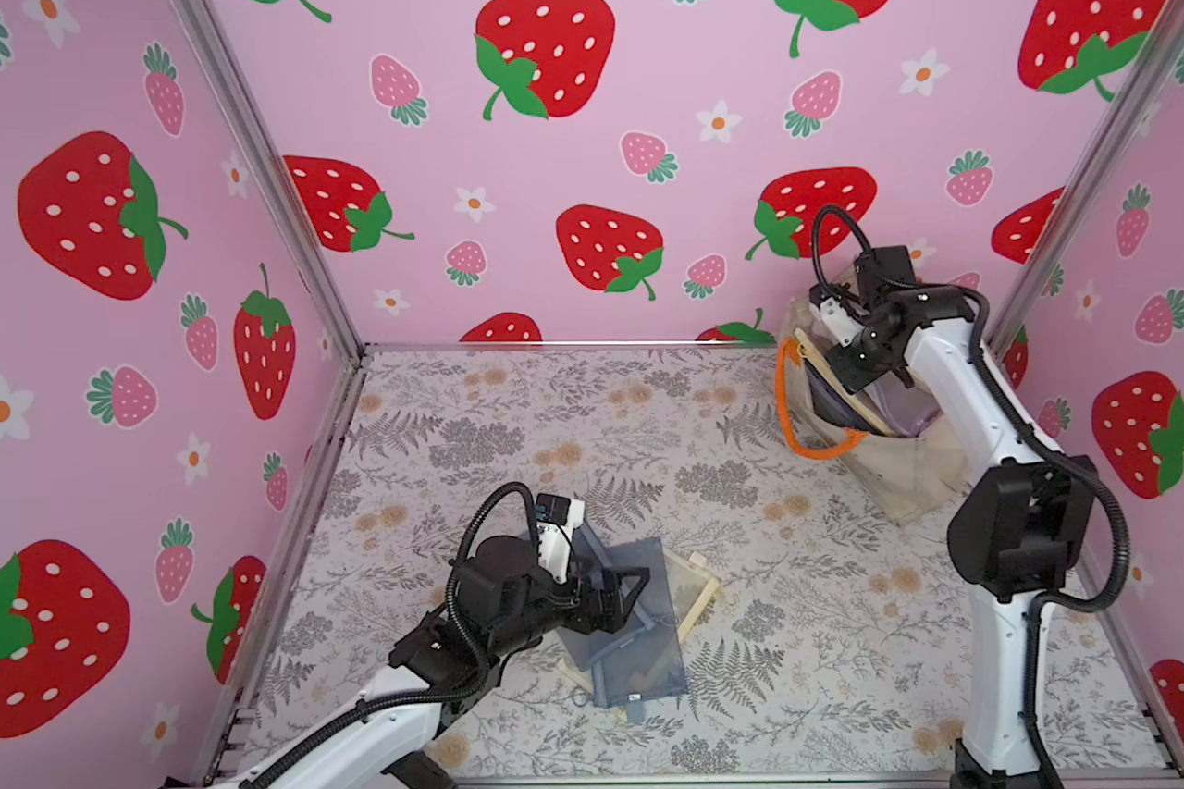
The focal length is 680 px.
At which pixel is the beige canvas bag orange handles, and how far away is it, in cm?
(927, 471), 91.3 cm
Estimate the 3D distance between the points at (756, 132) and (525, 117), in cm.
32.8
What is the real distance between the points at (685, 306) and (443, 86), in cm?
52.0
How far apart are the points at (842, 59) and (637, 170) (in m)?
0.32
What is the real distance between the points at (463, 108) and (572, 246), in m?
0.26
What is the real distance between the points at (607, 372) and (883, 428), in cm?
49.3
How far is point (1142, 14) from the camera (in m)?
0.85
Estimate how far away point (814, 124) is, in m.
0.96
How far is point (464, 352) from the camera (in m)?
1.24
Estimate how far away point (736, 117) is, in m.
0.95
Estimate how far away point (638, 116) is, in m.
0.96
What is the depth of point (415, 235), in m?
1.10
